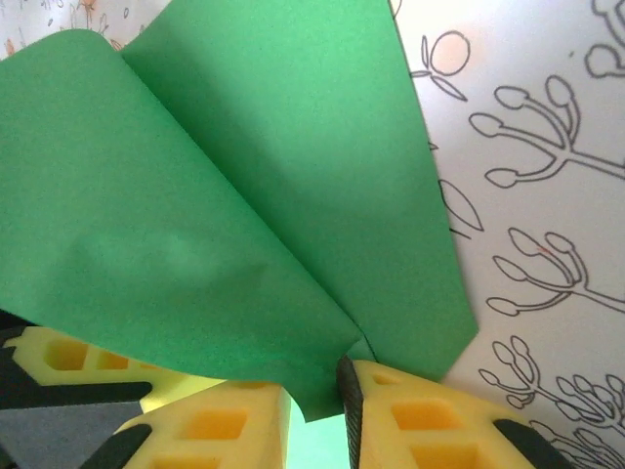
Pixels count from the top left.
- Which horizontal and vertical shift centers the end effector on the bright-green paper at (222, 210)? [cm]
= left by 2.1, up by 4.2
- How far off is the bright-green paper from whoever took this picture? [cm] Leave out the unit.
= 8.2
